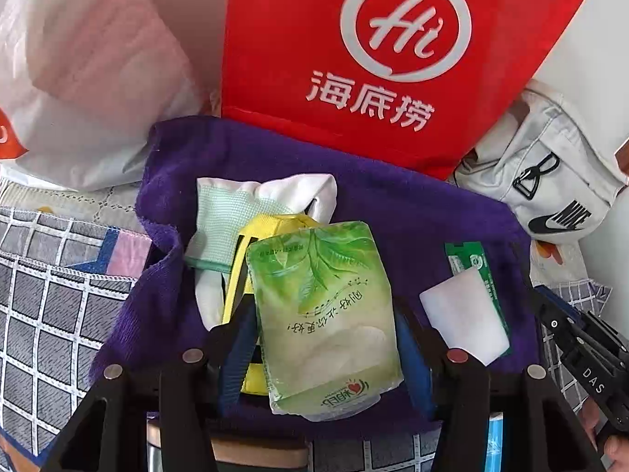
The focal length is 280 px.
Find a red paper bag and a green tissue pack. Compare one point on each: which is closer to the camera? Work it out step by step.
Red paper bag: at (385, 34), depth ≈ 14.3 cm
Green tissue pack: at (321, 286), depth ≈ 11.4 cm
Compare the depths: 11.4 < 14.3
Closer to the camera: green tissue pack
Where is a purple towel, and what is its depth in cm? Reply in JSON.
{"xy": [413, 213], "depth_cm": 26.1}
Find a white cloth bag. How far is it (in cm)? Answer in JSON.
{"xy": [552, 177], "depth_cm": 23.9}
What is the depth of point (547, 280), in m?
0.299
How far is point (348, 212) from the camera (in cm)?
24.1
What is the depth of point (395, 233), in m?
0.248
